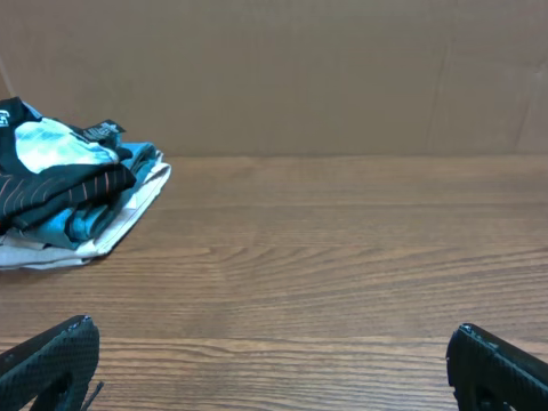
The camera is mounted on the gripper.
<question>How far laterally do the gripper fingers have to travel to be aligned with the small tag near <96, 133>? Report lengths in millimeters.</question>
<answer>Left by 209 mm.</answer>
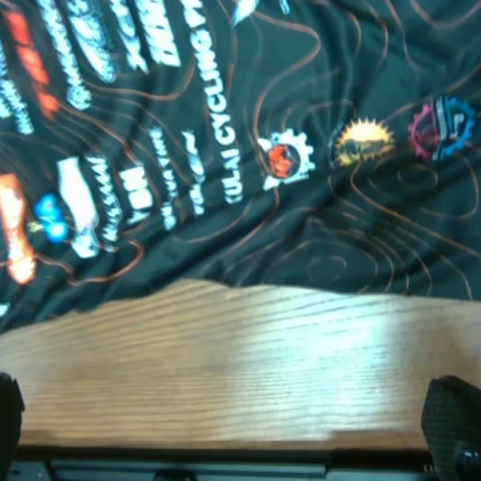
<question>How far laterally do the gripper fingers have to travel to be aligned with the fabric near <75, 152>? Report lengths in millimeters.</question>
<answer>Left by 124 mm.</answer>
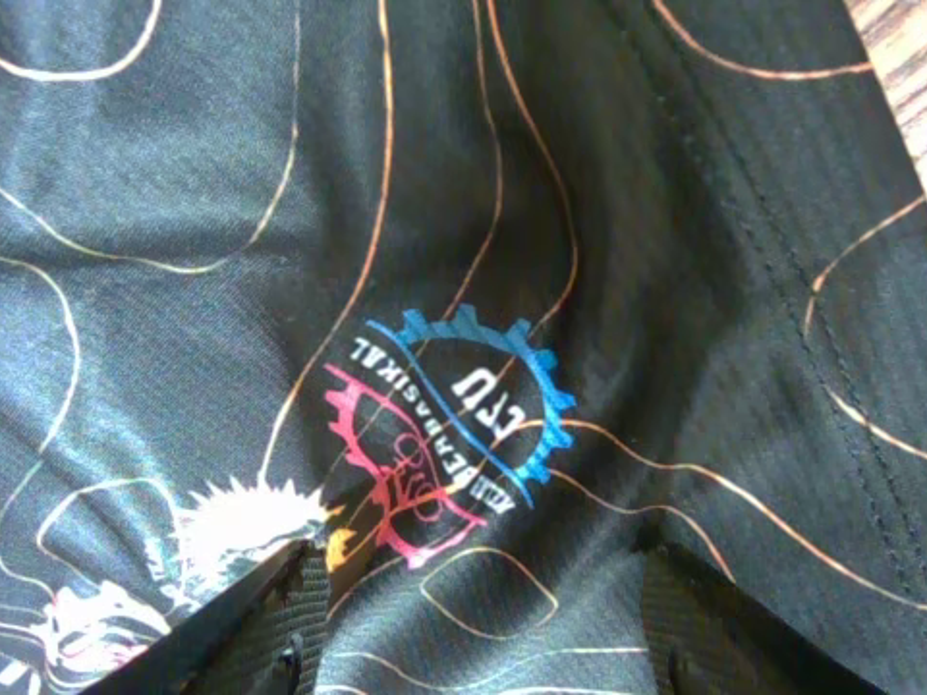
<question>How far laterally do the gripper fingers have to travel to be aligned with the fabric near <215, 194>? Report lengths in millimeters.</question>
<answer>Left by 36 mm.</answer>
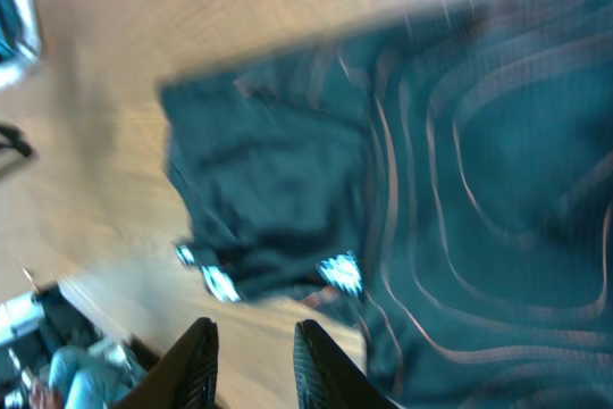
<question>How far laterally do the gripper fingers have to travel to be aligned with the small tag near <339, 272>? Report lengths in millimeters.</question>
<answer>Right by 55 mm.</answer>
